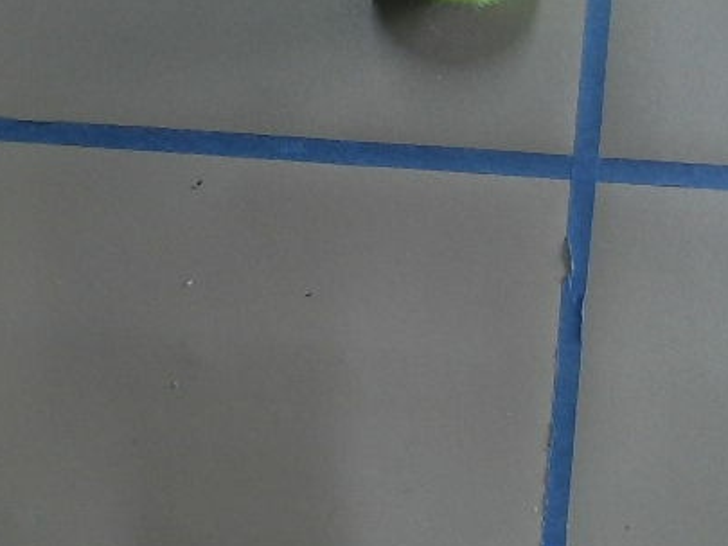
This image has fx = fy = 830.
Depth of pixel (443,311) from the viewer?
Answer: 34.5 centimetres
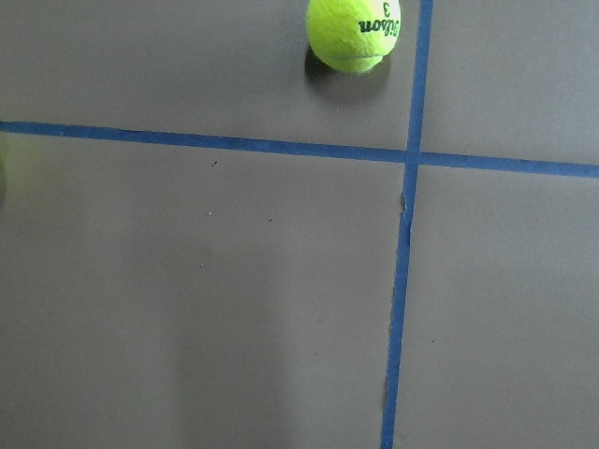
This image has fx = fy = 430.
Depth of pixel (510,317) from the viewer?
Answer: 35.0 centimetres
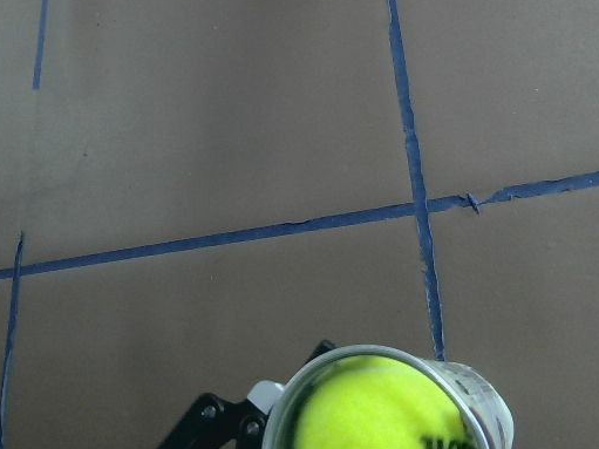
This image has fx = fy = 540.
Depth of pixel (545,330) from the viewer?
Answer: 35.9 centimetres
